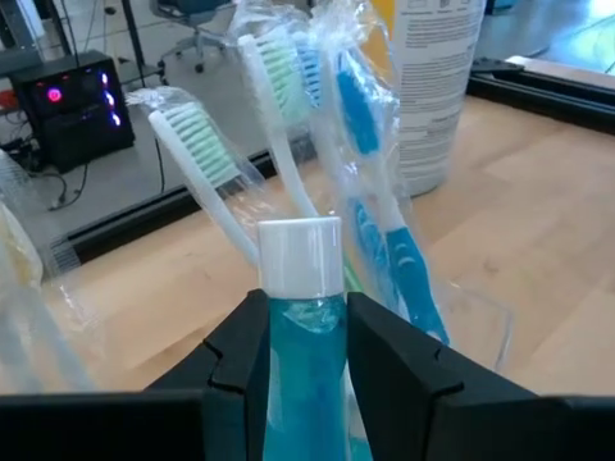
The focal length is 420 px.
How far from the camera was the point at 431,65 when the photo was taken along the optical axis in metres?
0.29

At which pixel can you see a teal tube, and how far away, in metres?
[306, 346], 0.099 metres

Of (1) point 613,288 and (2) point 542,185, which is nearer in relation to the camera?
(1) point 613,288

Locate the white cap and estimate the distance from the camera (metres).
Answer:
[301, 260], 0.101 metres

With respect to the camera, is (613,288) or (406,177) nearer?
(613,288)

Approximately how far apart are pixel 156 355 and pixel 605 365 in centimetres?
25.1

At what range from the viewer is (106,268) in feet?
0.98

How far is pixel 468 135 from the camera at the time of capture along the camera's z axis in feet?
1.50

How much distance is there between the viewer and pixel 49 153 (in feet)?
6.56

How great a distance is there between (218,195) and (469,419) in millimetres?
91

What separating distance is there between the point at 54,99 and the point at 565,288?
225.3cm

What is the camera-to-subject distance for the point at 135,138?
2.32 m

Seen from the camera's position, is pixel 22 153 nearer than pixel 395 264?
No

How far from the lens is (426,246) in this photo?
12.46 inches

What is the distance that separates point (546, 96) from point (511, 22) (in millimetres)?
4016

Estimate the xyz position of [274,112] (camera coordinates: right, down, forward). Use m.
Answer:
(-0.010, -0.036, 0.125)

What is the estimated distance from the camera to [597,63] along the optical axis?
2885 mm

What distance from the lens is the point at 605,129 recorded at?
1.479ft

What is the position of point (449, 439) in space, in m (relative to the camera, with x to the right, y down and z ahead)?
(0.019, 0.028, 0.056)
